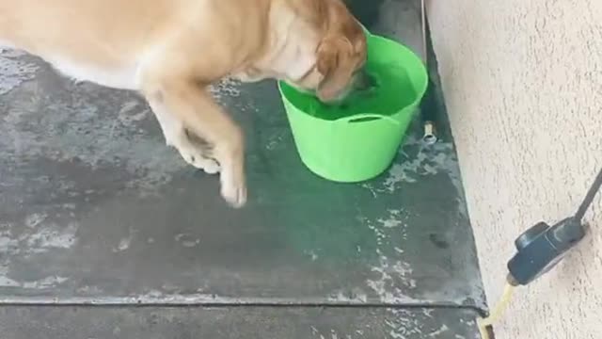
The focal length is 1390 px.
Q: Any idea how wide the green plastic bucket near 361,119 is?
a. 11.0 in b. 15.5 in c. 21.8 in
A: b
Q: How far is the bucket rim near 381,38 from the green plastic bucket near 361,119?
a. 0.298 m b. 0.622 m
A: a
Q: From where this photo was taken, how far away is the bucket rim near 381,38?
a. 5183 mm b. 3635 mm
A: b
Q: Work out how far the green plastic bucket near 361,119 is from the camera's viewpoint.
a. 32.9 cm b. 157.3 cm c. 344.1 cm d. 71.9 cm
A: c
